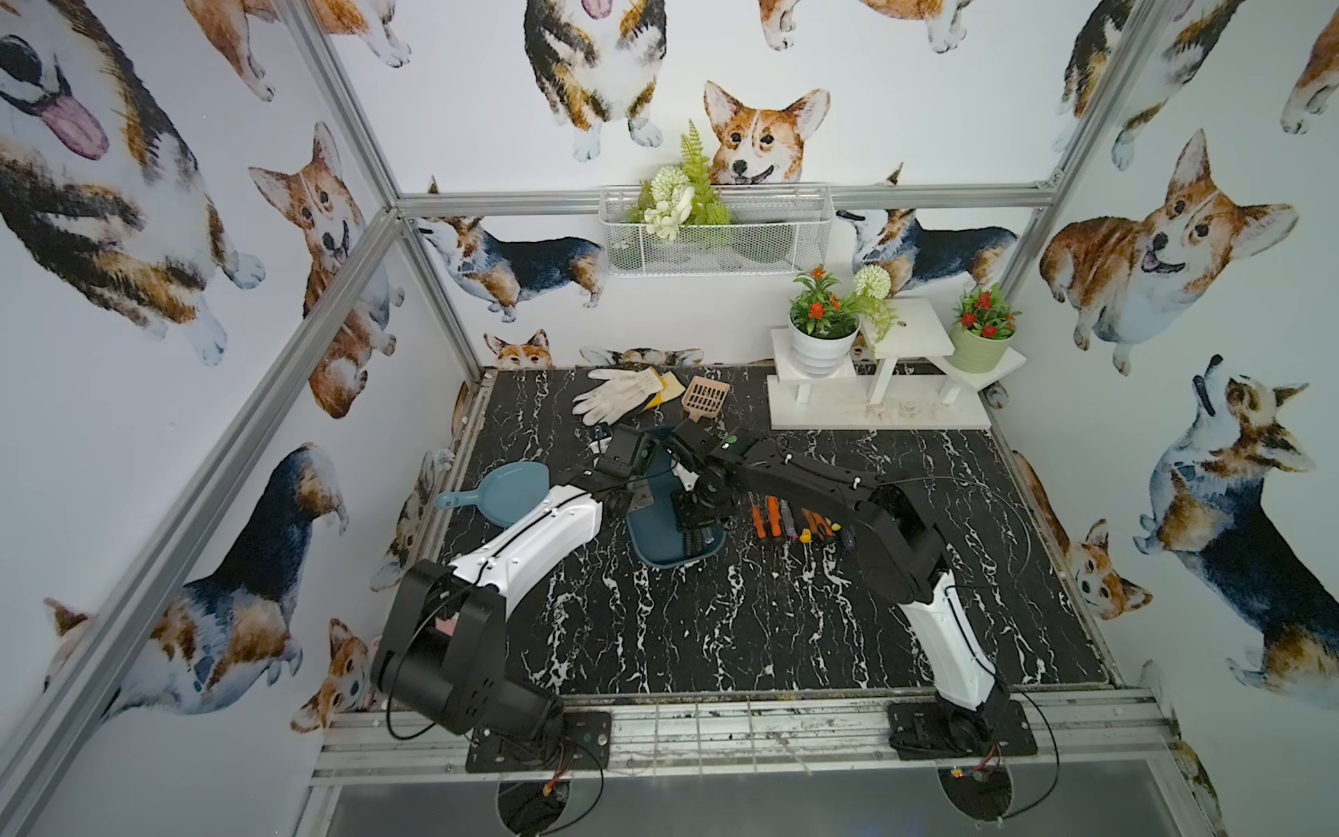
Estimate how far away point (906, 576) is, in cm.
55.1
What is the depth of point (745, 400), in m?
1.186
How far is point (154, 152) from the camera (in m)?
0.530
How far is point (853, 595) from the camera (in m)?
0.892
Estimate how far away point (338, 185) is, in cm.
81.5
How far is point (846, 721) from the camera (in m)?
0.773
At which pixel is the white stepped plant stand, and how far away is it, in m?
(903, 372), 1.236 m
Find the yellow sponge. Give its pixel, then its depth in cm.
(671, 386), 118.7 cm
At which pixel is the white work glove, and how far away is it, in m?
(621, 390), 1.175 m
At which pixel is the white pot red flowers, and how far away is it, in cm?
(823, 324), 89.4 cm
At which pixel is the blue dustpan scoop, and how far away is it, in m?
(499, 494), 1.037 m
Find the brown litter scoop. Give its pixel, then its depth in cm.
(707, 398), 118.2 cm
